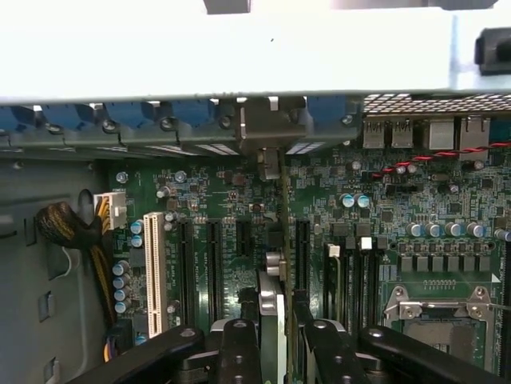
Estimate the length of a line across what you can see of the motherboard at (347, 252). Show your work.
True size ≈ 27.2 cm
Opposite edges: (114, 239), (504, 261)
Size in the image = √((504 - 114)² + (261 - 239)²) = 391 px
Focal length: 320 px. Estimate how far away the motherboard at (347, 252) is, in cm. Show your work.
Depth = focal length · true size / size in the image = 320 · 27.2 / 391 = 22.3 cm
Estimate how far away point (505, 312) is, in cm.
21.7
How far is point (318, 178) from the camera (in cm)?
21.5
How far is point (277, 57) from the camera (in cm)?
6.5
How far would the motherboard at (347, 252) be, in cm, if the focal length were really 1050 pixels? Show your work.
Depth = focal length · true size / size in the image = 1050 · 27.2 / 391 = 73.0 cm
